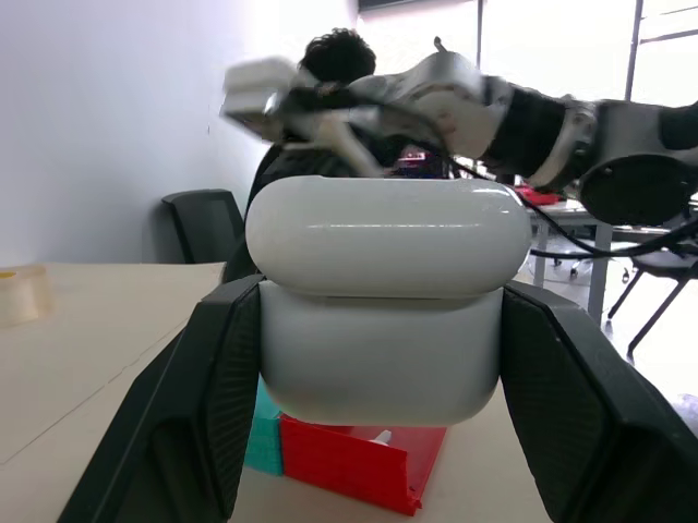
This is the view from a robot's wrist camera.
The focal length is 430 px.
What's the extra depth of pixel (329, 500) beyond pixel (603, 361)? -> It's 15.9 cm deeper.
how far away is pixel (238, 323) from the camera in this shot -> I'd say 7.6 cm.
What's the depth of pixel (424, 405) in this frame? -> Somewhere near 8.5 cm.
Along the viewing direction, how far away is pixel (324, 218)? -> Roughly 7.9 cm from the viewpoint.
